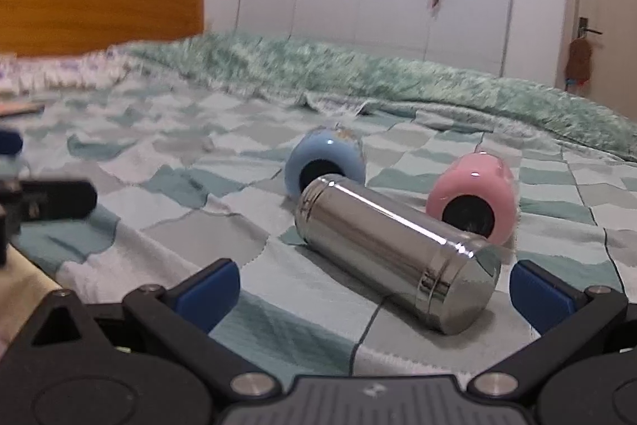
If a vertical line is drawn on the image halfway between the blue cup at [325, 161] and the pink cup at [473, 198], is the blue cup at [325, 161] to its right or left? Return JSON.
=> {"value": "left"}
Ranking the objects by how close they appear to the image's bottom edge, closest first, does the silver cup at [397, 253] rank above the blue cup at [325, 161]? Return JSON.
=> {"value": "yes"}
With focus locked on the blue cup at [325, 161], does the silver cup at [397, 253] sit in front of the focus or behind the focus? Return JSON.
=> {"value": "in front of the focus"}
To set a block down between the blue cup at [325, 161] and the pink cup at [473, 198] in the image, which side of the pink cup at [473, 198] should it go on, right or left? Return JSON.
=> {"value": "left"}
